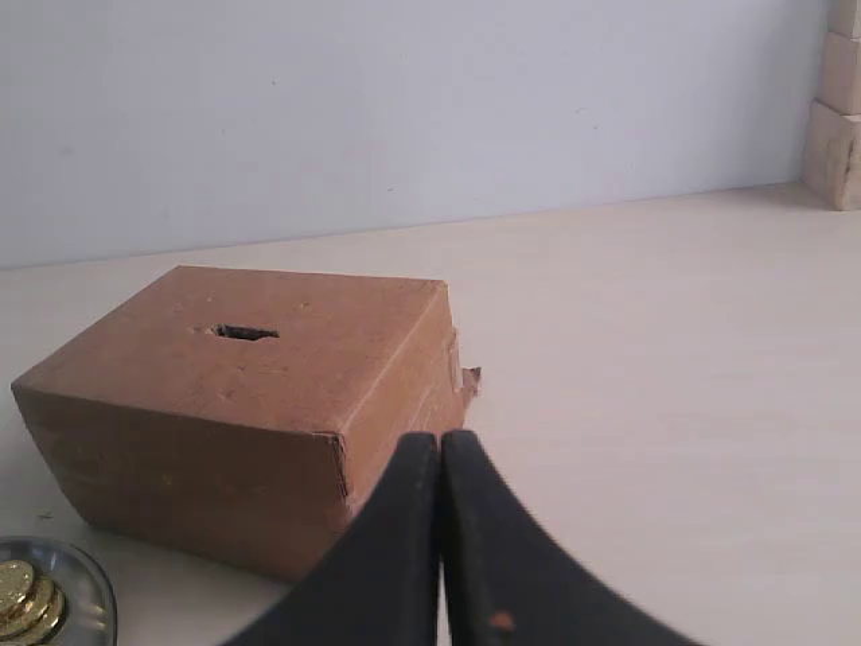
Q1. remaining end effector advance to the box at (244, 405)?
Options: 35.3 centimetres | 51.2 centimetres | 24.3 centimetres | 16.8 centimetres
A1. 16.8 centimetres

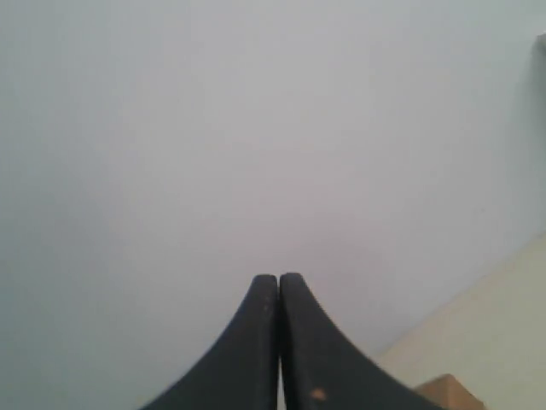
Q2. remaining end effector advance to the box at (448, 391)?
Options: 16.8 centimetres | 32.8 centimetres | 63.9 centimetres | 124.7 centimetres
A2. 16.8 centimetres

